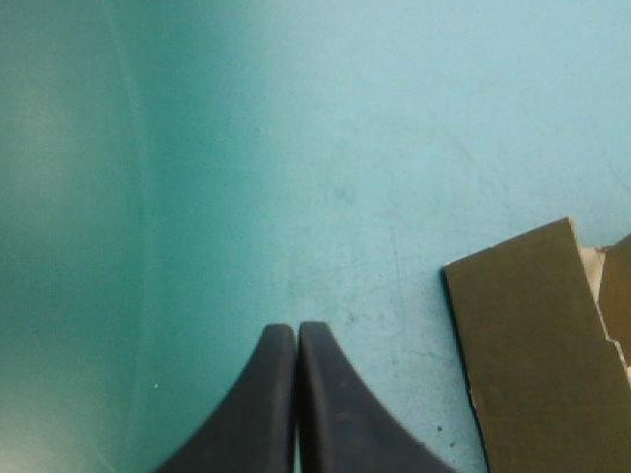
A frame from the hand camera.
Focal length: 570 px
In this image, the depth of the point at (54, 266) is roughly 12.8in.
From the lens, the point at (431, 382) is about 13.4in away.
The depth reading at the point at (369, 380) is 13.2in.
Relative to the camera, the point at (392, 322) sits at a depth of 13.6in.
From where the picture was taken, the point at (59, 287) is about 12.7in away.
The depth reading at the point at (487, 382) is 13.2in.
